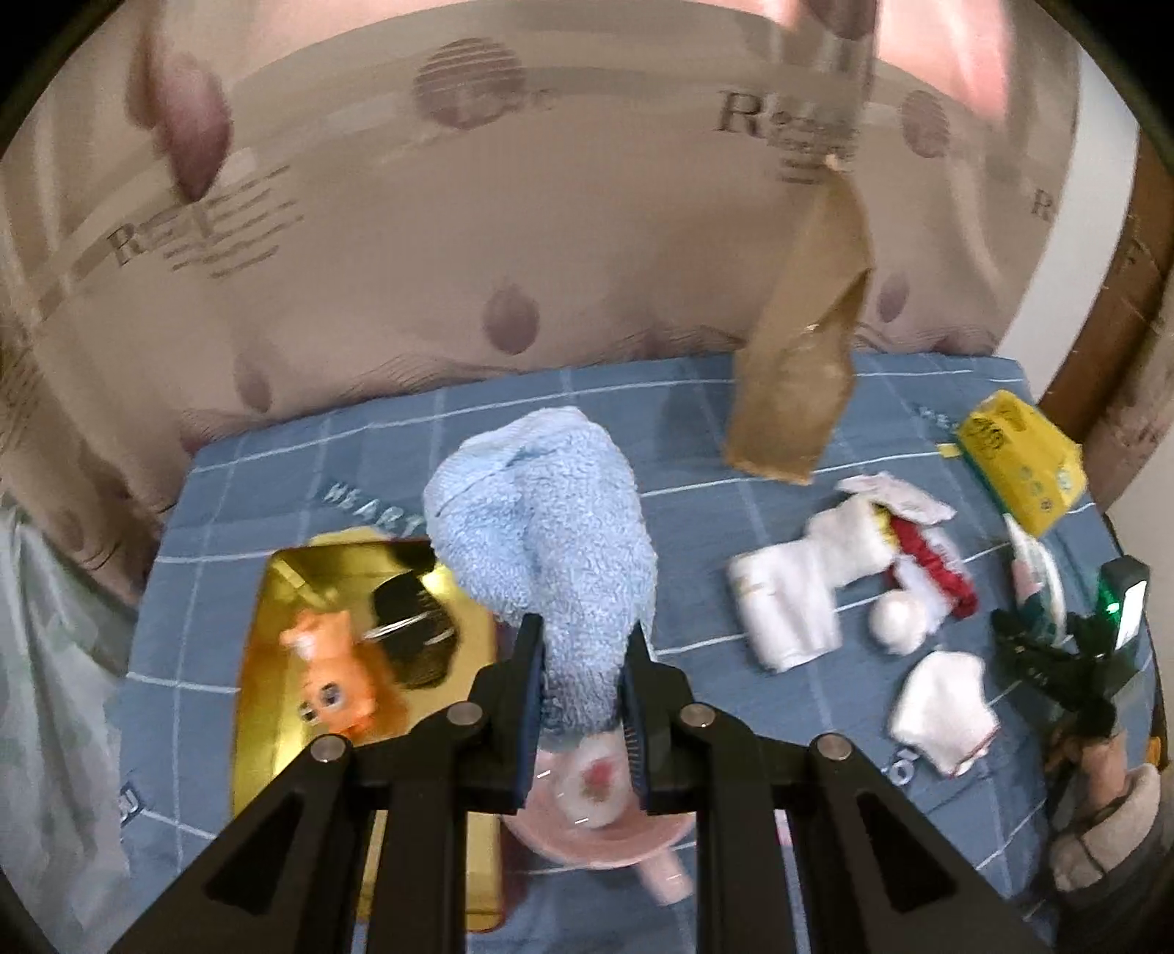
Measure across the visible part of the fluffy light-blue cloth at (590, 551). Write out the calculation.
Real span ≈ 5.3 cm
Opposite edges: (494, 611), (643, 519)
Span in the image = √((643 − 494)² + (611 − 519)²) = 175 px
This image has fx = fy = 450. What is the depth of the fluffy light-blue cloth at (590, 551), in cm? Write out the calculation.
Distance = focal length × real span ÷ span in the image = 450 × 5.3 ÷ 175 = 13.6 cm
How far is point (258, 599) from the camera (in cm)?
24.7
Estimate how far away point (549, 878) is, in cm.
19.1
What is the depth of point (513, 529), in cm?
13.7
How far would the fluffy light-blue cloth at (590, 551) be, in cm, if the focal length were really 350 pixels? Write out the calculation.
Distance = focal length × real span ÷ span in the image = 350 × 5.3 ÷ 175 = 10.6 cm
